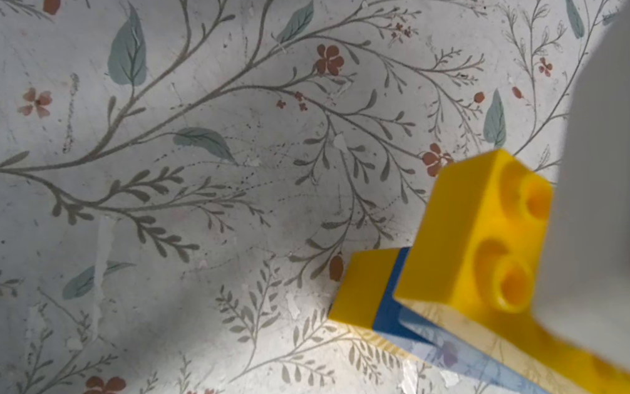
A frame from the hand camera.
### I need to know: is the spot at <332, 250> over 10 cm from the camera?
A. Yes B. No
A

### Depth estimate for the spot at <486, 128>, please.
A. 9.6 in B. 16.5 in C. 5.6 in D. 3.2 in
A

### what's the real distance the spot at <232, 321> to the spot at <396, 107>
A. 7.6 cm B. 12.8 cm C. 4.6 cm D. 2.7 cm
B

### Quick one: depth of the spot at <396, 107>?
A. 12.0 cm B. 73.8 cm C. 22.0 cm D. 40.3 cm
C

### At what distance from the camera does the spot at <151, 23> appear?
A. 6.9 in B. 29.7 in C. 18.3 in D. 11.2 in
A

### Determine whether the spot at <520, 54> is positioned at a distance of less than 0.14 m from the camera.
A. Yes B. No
B

